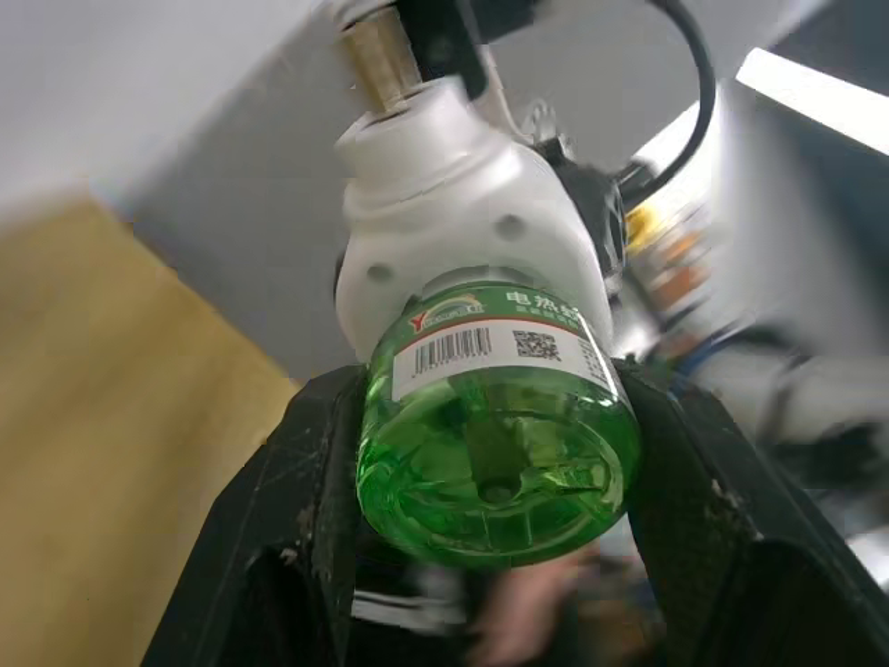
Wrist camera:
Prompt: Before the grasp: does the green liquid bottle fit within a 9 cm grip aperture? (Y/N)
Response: Y

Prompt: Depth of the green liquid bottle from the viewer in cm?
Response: That's 7.2 cm.

